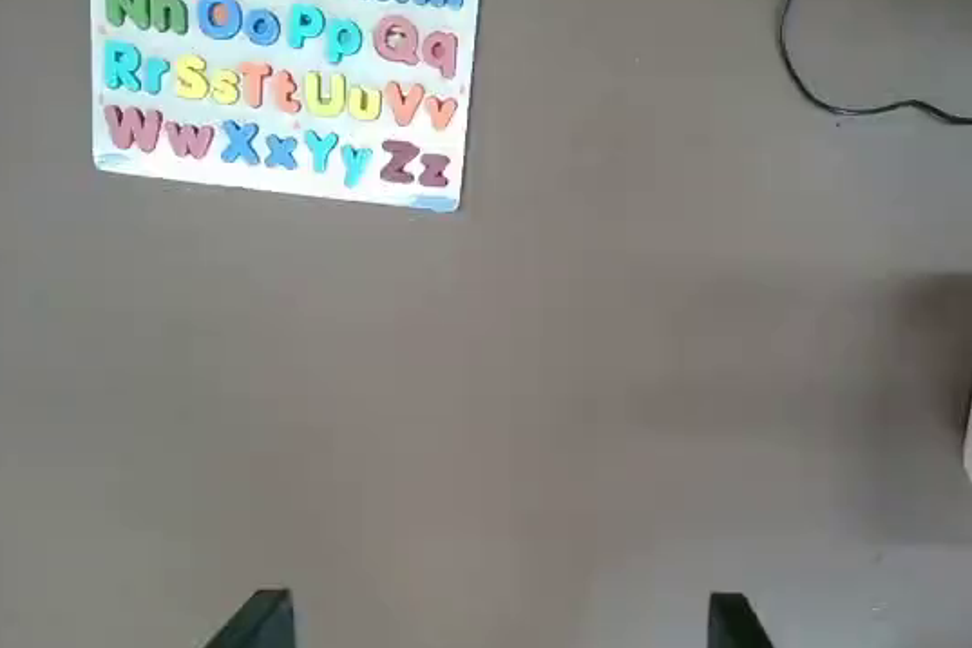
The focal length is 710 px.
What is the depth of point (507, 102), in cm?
56.4
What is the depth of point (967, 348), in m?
0.617
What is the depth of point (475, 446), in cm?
63.3
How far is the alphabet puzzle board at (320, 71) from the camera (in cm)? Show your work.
Actual size: about 30.1 cm
Edges: (93, 71), (471, 71)
Size in the image = 471 - 93 = 378 px
Distance from the camera = focal length * actual size / size in the image = 710 * 30.1 / 378 = 56.5 cm
